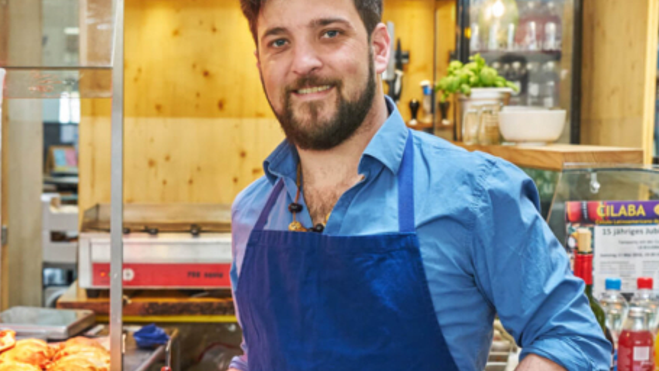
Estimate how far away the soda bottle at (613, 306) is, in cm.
243.0
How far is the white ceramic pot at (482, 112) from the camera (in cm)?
362.3
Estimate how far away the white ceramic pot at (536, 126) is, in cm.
312.7
